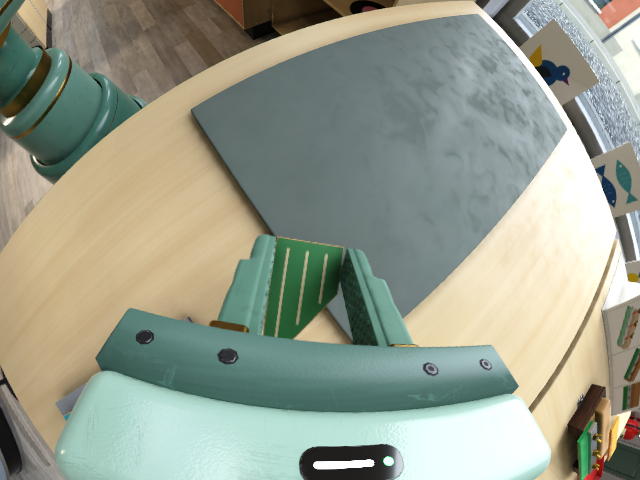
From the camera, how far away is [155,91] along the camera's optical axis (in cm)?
102.5

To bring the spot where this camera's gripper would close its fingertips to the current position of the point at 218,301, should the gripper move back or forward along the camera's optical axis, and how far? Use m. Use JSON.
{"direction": "forward", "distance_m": 0.063}

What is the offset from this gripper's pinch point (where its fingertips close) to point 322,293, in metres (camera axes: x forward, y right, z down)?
(0.000, 0.008, 0.021)

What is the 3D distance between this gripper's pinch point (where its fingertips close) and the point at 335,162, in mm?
119

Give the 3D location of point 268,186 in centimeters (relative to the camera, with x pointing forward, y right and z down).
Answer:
(22.5, -4.4, -4.6)

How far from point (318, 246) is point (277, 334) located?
0.056m

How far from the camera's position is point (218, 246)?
221mm

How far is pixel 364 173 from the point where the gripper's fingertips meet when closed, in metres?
0.123

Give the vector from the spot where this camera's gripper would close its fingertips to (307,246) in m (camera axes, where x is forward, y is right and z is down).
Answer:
(0.001, -0.001, -0.006)

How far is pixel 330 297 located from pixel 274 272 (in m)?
0.035

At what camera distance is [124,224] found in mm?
208

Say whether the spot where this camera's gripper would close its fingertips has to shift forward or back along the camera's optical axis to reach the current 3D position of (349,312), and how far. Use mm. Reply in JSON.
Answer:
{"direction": "back", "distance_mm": 27}

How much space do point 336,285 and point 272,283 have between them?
0.119ft

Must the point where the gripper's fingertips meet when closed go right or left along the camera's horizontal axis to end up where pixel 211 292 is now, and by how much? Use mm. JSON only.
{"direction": "left", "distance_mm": 86}

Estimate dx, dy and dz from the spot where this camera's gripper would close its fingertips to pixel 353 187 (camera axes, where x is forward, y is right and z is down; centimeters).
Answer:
(8.5, 3.6, -5.7)

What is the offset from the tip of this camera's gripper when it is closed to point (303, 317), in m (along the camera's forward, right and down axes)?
(-0.003, -0.003, 0.034)

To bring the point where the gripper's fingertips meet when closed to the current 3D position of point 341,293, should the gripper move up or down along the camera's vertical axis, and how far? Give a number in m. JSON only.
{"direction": "down", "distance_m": 0.035}

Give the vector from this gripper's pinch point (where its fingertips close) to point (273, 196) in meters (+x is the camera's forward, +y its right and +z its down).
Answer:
(0.073, -0.033, -0.047)

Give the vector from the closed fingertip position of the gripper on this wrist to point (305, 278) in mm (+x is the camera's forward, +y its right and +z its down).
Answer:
(-1, -2, 12)

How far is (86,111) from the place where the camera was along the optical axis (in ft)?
1.024
